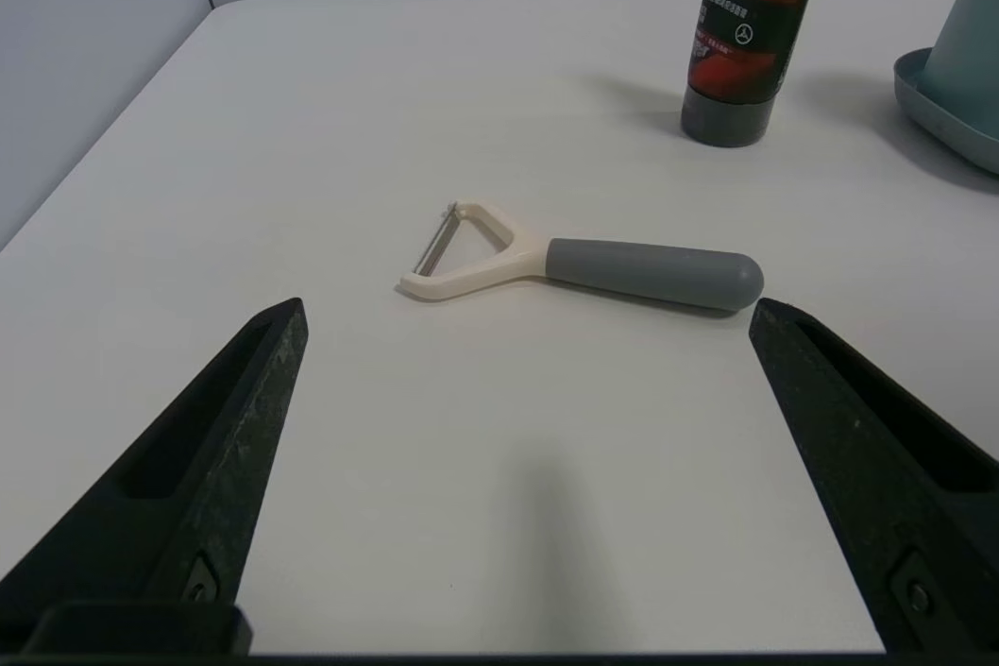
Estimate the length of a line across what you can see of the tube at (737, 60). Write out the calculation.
Actual span ~ 4.8 cm
Edge pixels: (691, 50), (786, 71)
Span in pixels = sqrt((786 - 691)**2 + (71 - 50)**2) = 97 px
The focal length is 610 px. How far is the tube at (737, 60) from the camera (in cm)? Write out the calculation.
Depth = focal length * actual span / span in pixels = 610 * 4.8 / 97 = 30.2 cm
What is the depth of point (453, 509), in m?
0.19
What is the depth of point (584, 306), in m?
0.25
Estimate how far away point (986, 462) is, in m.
0.08
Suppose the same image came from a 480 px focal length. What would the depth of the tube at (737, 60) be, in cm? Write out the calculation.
Depth = focal length * actual span / span in pixels = 480 * 4.8 / 97 = 23.8 cm
